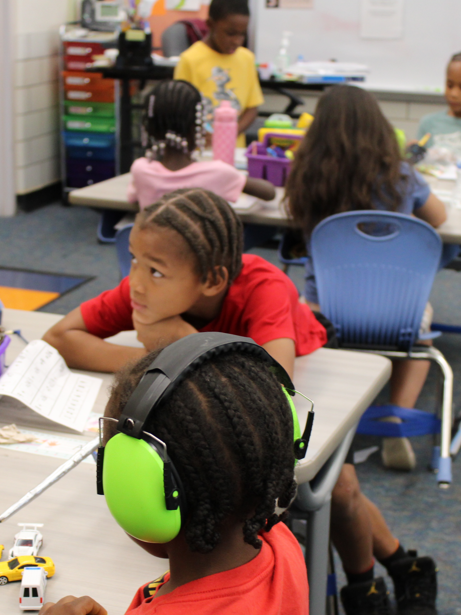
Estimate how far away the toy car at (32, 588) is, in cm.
106.9
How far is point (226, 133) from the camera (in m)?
3.439
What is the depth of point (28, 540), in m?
1.179
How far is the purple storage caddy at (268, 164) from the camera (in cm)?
337.7
